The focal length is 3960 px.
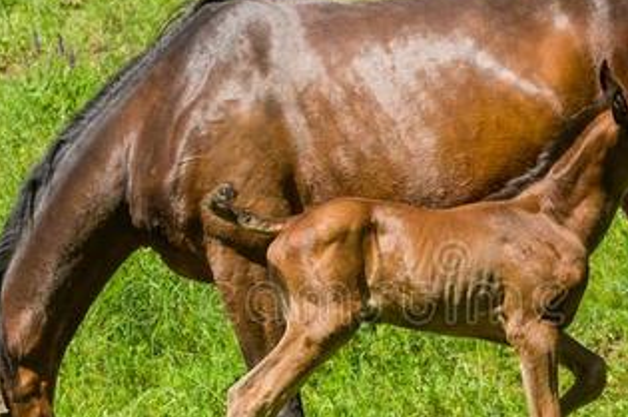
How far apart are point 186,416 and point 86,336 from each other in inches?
58.9

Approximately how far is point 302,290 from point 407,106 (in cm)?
146

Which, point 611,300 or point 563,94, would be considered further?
point 611,300

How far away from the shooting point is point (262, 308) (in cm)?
1538

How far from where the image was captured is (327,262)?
14.5 m

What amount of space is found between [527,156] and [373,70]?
741 mm

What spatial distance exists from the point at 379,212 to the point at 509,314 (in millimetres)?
626

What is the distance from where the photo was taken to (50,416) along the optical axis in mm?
15971

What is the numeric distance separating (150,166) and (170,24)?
1.10 m

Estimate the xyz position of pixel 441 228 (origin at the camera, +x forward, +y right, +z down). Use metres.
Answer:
(14.67, 0.47, 0.07)

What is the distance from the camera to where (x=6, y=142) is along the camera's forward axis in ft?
76.4

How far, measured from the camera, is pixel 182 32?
16.3 metres

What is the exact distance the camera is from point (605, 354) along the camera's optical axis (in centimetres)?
2108

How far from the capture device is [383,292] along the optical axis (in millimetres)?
14799

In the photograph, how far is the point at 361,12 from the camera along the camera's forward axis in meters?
16.3

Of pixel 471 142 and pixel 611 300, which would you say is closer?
pixel 471 142

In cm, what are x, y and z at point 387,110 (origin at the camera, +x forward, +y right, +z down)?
(1584, 29, -39)

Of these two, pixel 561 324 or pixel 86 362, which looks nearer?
pixel 561 324

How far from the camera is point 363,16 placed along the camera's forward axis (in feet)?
53.4

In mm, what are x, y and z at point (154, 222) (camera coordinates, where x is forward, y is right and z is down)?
(15815, -637, 56)

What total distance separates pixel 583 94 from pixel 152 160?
1742 mm
